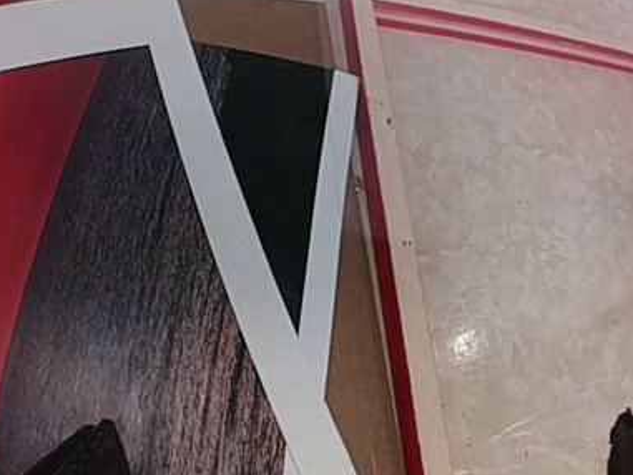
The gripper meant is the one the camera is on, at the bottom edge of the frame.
- range to the brown cardboard backing board near column 273, row 27 from gripper tips: 31.2 centimeters
